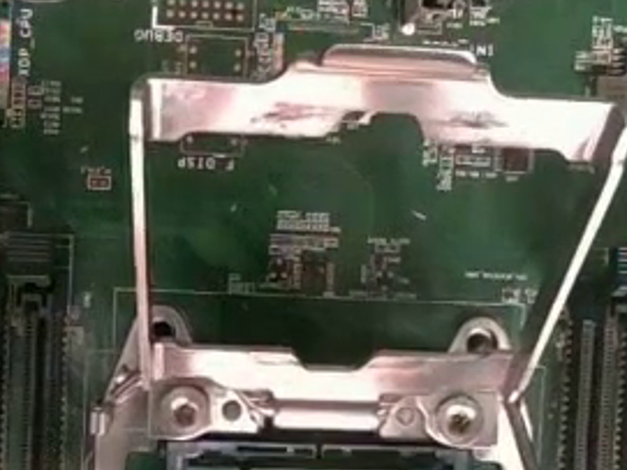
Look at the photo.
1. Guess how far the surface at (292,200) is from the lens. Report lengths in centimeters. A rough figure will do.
Roughly 16cm.
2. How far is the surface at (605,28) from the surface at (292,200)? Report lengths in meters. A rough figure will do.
Roughly 0.06m.
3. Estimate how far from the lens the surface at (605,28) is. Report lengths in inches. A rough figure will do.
Roughly 7in.
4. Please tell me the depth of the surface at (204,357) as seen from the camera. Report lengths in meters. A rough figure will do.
Roughly 0.15m.
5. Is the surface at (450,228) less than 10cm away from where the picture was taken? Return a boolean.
False
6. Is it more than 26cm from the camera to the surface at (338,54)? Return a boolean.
False
